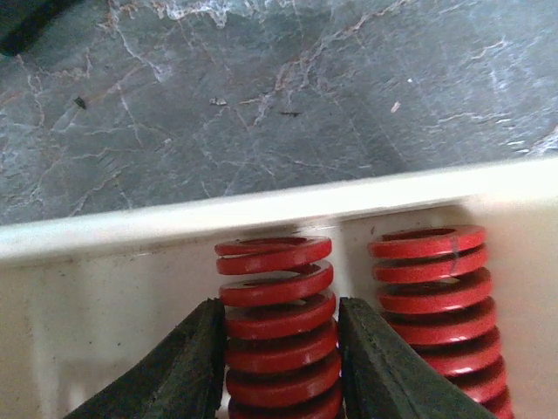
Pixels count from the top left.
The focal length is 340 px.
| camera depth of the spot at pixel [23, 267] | 9.7cm. |
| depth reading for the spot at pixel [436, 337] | 7.9cm. |
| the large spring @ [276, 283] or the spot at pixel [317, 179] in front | The large spring @ [276, 283]. |
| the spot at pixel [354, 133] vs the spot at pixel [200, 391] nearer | The spot at pixel [200, 391]. |
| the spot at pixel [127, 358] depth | 9.9cm. |
